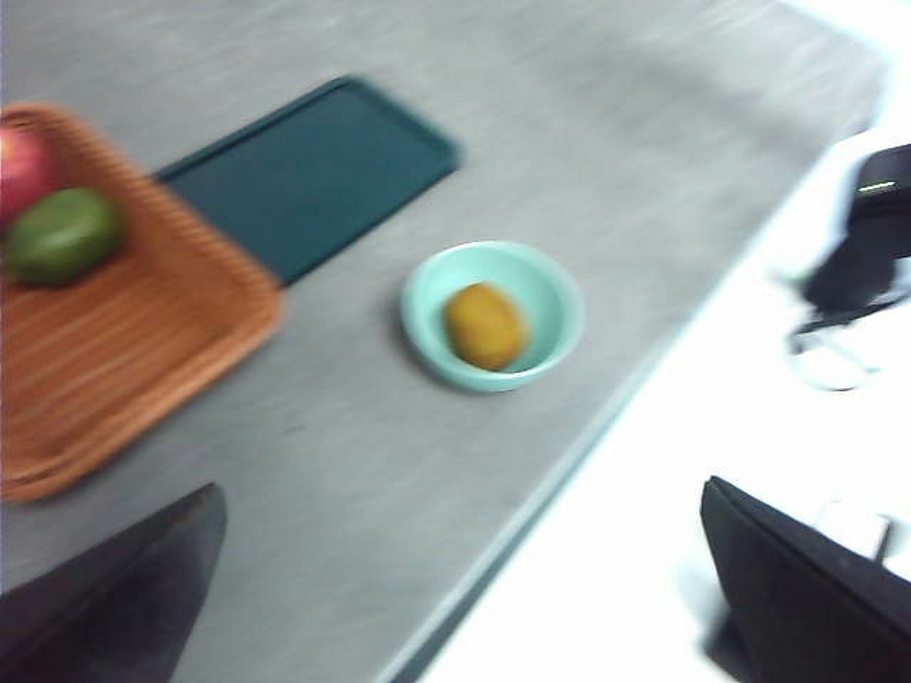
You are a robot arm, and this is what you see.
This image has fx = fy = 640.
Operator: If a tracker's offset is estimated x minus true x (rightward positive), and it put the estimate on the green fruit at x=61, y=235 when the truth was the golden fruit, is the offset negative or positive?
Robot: negative
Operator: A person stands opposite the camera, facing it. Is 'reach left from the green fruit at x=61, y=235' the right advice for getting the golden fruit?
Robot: yes
